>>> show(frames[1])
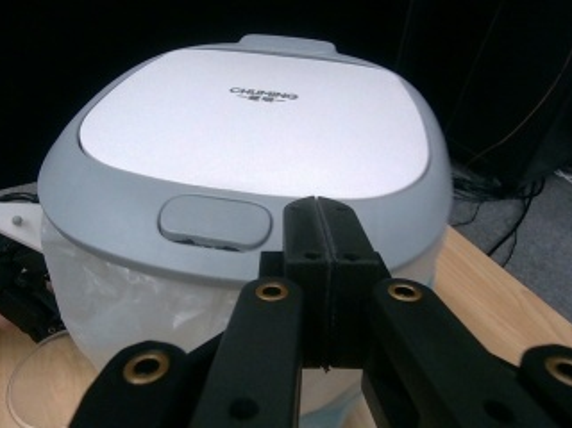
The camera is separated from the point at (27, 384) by 33 centimeters.
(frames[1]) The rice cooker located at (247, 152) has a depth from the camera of 17 centimeters.
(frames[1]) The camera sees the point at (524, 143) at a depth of 138 centimeters.
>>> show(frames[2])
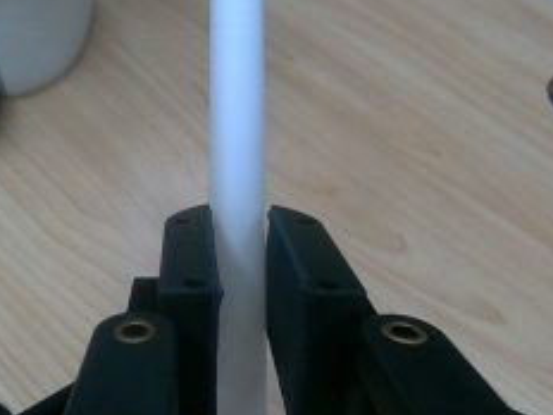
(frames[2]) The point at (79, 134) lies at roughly 25 centimeters from the camera.
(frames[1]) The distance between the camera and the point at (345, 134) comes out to 18 centimeters.
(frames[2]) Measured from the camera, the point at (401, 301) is 24 centimeters away.
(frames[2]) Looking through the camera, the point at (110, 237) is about 22 centimeters away.
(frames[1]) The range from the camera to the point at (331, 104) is 21 centimeters.
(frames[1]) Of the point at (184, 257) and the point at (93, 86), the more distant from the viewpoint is the point at (93, 86).
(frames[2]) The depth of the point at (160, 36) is 30 centimeters.
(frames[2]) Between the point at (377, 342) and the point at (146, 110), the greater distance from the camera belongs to the point at (146, 110).
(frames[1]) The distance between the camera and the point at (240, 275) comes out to 13 centimeters.
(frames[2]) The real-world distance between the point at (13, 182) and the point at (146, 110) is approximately 8 centimeters.
